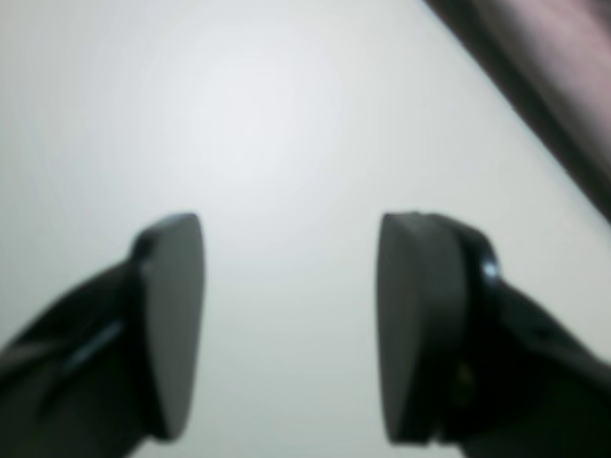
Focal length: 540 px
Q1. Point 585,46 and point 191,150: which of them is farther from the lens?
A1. point 585,46

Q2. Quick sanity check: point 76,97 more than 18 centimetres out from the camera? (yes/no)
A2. yes

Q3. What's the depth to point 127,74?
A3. approximately 23.9 centimetres

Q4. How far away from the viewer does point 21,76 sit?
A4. approximately 22.8 centimetres

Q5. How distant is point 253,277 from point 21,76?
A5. approximately 12.6 centimetres

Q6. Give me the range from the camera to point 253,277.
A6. approximately 22.5 centimetres

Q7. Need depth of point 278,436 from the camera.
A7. approximately 20.9 centimetres

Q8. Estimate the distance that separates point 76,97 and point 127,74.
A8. approximately 2.4 centimetres

